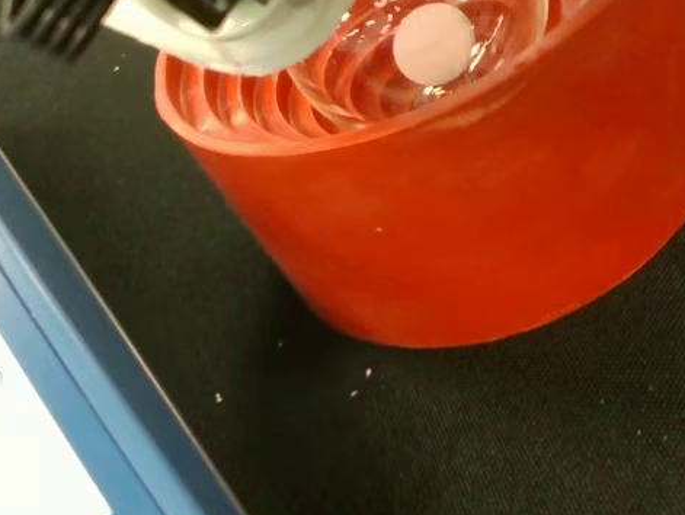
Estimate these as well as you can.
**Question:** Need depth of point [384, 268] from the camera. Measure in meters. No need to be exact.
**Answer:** 0.14 m

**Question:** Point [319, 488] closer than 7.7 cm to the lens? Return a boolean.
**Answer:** False

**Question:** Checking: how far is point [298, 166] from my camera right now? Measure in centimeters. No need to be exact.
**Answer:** 13 cm

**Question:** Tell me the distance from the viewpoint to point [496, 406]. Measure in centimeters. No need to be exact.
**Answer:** 14 cm

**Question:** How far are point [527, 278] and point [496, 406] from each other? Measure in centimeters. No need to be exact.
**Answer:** 2 cm

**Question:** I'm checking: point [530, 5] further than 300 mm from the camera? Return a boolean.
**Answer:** False

